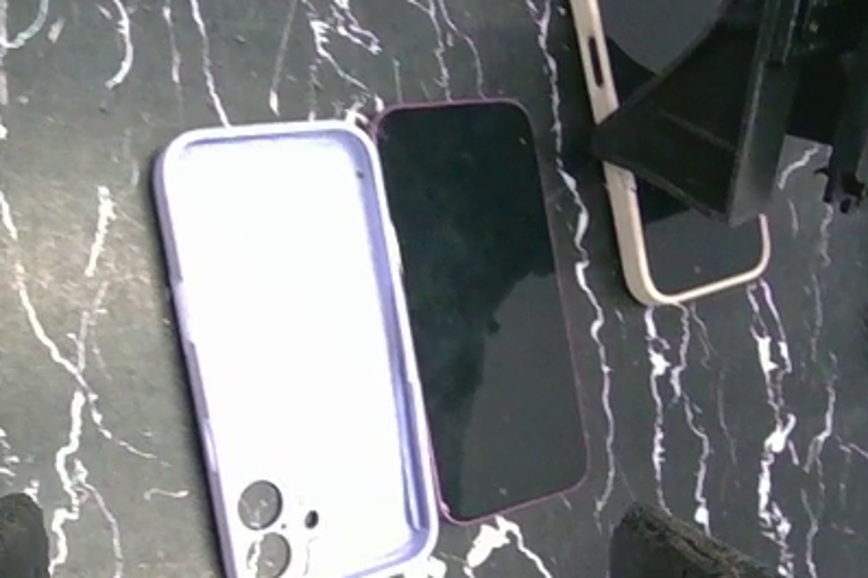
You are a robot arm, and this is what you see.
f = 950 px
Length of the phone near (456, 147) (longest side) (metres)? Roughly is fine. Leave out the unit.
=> 0.14
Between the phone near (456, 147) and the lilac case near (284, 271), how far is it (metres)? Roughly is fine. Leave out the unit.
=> 0.08
